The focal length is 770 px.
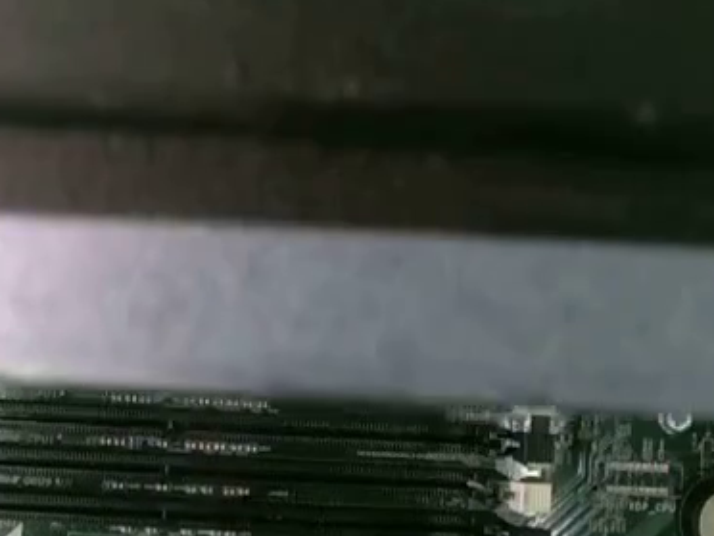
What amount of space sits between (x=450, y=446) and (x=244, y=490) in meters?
0.048

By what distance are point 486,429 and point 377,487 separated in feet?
0.093

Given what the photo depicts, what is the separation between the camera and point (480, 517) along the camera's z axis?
174 mm

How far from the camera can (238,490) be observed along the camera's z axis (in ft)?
0.558

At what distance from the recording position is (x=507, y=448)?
0.560 feet

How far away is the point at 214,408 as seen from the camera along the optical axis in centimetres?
17.2

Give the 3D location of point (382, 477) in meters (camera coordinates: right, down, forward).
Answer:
(0.006, 0.048, 0.174)

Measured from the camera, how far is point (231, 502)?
17.0cm

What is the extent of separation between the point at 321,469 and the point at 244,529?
22 mm

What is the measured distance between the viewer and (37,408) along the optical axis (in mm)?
167

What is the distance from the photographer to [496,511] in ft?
0.560

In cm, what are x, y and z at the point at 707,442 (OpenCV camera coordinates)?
(8.3, 4.2, 18.7)

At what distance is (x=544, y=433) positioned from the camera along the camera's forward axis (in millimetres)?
166

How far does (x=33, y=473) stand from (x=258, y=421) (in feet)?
0.174

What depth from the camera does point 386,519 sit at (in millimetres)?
173

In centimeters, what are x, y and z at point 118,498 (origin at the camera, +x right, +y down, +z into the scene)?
(-5.5, 5.3, 16.7)
